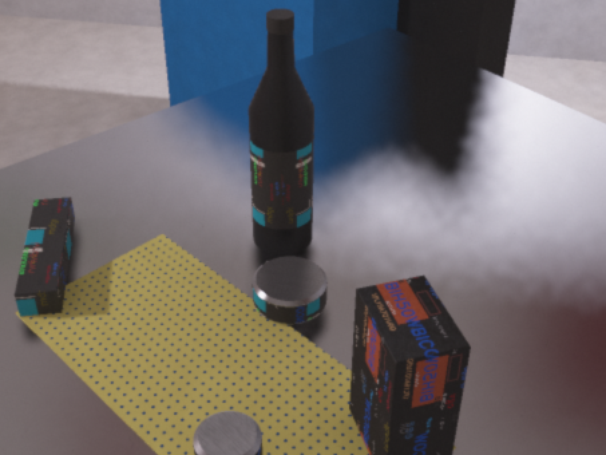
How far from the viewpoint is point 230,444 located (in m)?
0.631

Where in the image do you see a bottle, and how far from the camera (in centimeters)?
(281,146), 92.9 centimeters

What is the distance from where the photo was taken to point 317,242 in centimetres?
104.5

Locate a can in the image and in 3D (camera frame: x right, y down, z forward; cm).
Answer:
(289, 289), at (-1.5, 6.9, 91.9)

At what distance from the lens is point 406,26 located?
2064 millimetres

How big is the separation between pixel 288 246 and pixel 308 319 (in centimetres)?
12.5

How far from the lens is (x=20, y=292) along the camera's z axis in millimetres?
913

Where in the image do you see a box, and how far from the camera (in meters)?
(407, 378), 0.677 meters

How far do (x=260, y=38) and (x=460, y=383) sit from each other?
5.038 ft

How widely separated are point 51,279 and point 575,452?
0.581m

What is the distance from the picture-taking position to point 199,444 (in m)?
0.630

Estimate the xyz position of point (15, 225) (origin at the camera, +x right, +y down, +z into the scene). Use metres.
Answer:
(-0.376, -0.003, 1.070)

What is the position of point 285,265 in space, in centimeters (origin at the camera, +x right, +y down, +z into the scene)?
(-2.0, 4.4, 95.2)

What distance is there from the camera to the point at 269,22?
0.867 meters

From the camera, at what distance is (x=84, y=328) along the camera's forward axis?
91.8cm

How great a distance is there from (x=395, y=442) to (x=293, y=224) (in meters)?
0.346

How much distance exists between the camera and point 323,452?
789mm
